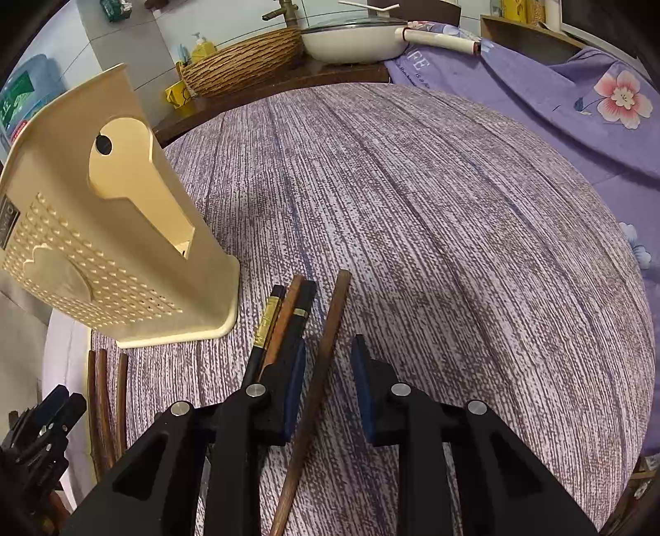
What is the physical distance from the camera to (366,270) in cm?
15.2

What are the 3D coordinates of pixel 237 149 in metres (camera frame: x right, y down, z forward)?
(-0.117, -0.163, 0.278)

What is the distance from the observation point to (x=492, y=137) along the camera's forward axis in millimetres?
209

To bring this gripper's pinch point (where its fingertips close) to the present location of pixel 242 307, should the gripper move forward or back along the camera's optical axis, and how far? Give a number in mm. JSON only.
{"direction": "forward", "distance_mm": 27}

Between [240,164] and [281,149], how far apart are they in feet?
0.166

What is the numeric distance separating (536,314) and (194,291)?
7.66 inches

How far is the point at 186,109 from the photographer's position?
59.3 cm

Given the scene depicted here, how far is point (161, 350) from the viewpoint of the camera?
15.0cm

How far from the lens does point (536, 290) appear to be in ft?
0.394

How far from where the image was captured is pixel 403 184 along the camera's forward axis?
188 millimetres

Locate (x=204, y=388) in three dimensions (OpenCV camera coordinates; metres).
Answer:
(-0.077, 0.068, 0.132)

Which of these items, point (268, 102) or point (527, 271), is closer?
point (527, 271)

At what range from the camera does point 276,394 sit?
0.078 meters

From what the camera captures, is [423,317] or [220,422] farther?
[423,317]

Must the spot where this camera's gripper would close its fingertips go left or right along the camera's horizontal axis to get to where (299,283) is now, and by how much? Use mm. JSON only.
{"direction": "left", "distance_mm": 19}

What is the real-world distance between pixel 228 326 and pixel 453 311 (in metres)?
0.133

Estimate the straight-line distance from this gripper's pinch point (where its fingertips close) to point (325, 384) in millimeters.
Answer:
20

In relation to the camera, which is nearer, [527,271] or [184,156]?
[527,271]

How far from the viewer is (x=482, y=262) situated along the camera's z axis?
13.9cm

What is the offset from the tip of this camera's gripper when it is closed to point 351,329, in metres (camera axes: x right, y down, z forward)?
(0.011, -0.009, 0.006)

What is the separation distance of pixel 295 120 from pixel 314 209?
19.8 centimetres

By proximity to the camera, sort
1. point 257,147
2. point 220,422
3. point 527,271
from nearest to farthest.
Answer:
point 220,422 → point 527,271 → point 257,147

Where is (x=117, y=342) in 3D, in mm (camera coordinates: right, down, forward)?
(-185, 56, 157)

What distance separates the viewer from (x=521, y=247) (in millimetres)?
138

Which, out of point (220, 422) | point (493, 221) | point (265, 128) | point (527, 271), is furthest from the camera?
point (265, 128)

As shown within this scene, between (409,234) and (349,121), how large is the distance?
195 mm
